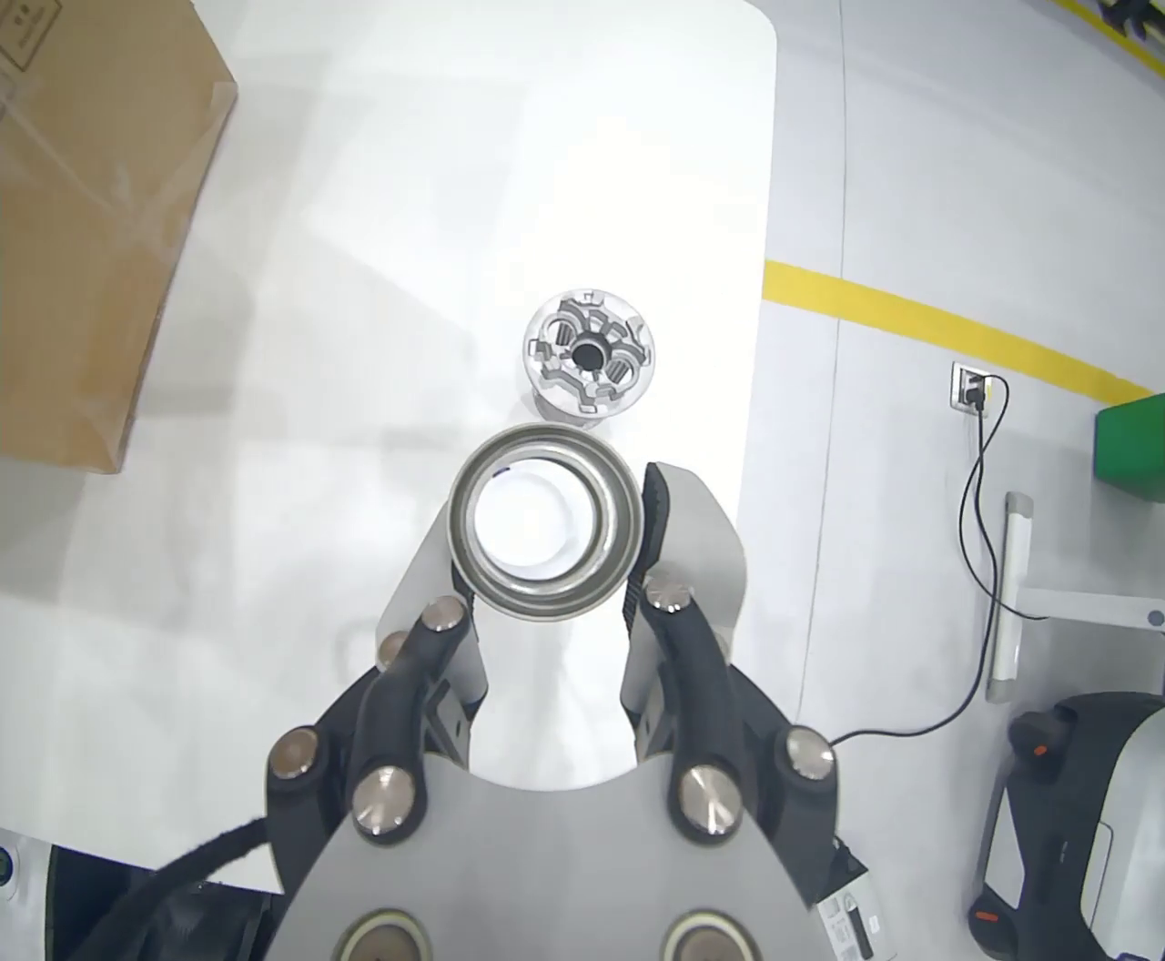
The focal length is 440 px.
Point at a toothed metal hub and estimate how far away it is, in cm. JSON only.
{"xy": [588, 355], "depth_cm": 19.6}
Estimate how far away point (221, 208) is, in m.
0.235
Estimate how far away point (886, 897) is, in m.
0.804
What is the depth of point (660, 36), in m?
0.276
